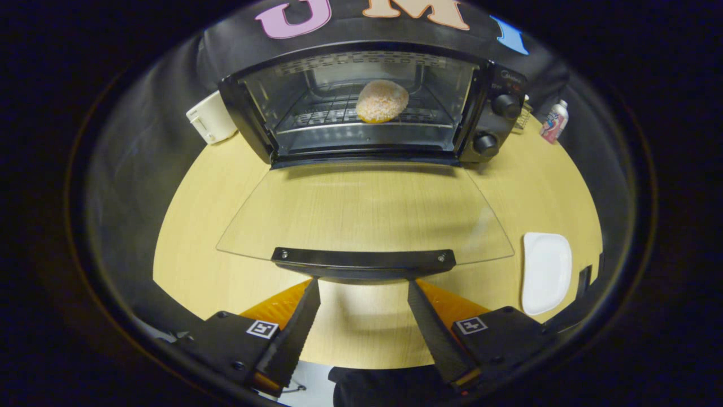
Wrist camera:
Question: How far away does the toaster oven seen at <361, 140> sit from the point where this was shot in centimetres? Tell me briefly.
Answer: Close to 24.9 centimetres.

Question: What's farther from the viewpoint: the spot at <358, 196> or the spot at <293, 282>? Tell me briefly.
Answer: The spot at <358, 196> is the more distant one.

Question: What's the distance to the spot at <322, 332> from the camera position in centimetres? Tell me briefly.
Answer: Maybe 16.4 centimetres.

Question: What's the distance to the spot at <271, 134> from the camera position in centimetres? Tell me briefly.
Answer: The depth is 20.8 centimetres.

Question: Estimate the distance between the camera and the spot at <484, 282>. Measure in centimetres. Tell me briefly.
Answer: Approximately 17.7 centimetres.

Question: Let me know the depth of the spot at <504, 201>. Measure in centimetres. Tell me briefly.
Answer: 23.4 centimetres, roughly.

Question: Tell me the distance between the toaster oven seen at <361, 140> and the spot at <504, 201>. Measure in centimetres. Tell me briefly.
Answer: approx 24.6 centimetres

Question: how far away is the spot at <397, 181> from the camera in this shot
Measure in centimetres. Tell me briefly.
Answer: The camera is 26.7 centimetres from the spot at <397, 181>.

